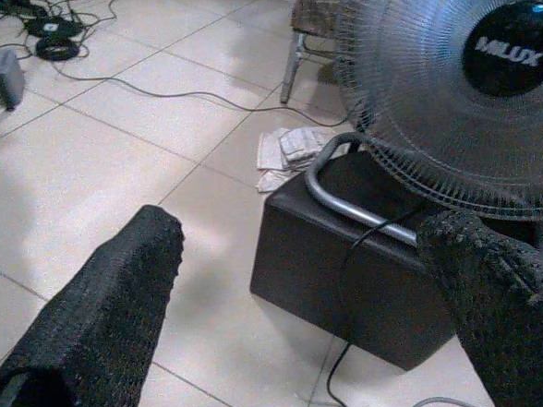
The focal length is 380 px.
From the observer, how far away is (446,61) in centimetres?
44.3

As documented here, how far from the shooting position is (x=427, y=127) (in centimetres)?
50.2

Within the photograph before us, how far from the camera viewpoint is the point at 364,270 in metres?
0.632

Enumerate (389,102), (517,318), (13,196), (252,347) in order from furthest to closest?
(13,196) > (252,347) > (389,102) > (517,318)

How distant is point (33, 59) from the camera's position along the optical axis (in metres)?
1.408

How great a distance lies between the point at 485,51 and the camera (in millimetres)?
411

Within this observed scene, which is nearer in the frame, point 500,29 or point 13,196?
point 500,29

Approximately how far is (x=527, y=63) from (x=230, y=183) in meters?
0.799

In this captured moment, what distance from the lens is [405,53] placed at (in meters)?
0.473

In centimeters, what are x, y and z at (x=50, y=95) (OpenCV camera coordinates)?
(-74.8, -36.5, 127.3)

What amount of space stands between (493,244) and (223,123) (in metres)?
1.251

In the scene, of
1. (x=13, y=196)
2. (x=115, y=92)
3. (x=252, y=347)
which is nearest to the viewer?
(x=252, y=347)

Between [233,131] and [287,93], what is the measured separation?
0.293m

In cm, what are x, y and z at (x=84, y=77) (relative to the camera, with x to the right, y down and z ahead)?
(-67.9, -45.6, 136.6)

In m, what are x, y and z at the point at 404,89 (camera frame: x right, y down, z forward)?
(0.175, -0.150, 0.496)

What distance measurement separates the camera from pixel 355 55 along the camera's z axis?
1.738 ft

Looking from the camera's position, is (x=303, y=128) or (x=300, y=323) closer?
(x=300, y=323)

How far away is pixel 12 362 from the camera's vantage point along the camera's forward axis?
0.055 metres

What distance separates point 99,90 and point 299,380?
115.2cm

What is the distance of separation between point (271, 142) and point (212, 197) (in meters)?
0.290

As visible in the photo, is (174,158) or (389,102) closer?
(389,102)

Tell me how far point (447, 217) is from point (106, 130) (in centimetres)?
124.8

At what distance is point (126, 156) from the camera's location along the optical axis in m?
1.112
